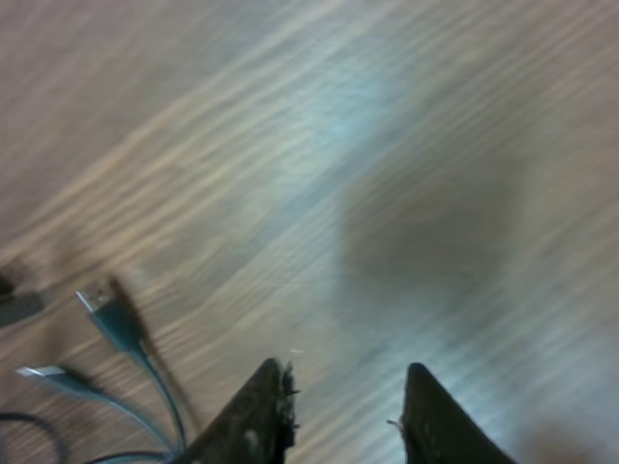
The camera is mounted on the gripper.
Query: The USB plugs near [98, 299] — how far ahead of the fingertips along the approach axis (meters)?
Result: 0.121 m
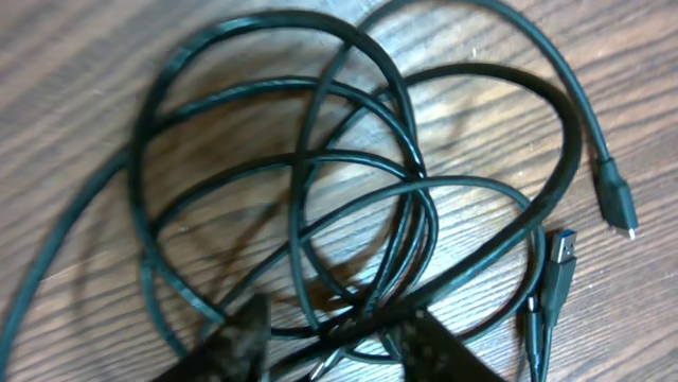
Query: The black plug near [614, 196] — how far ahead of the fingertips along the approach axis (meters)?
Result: 0.066 m
